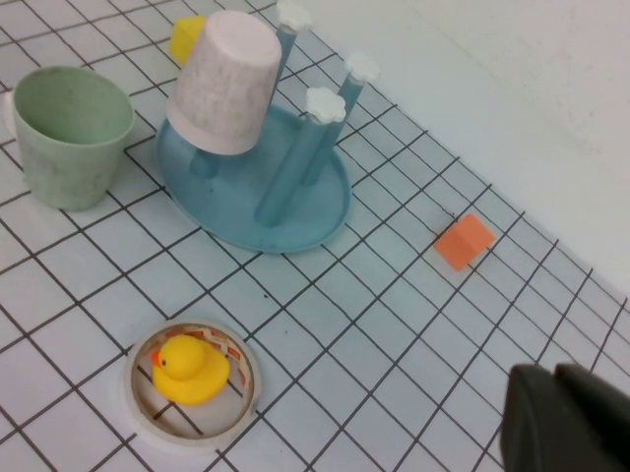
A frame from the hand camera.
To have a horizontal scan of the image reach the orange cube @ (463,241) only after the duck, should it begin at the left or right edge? left
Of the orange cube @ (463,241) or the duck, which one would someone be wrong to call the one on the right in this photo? the duck
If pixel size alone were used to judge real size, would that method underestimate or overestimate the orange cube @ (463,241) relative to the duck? underestimate
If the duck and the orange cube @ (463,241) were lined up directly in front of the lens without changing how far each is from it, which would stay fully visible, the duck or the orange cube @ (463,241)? the duck
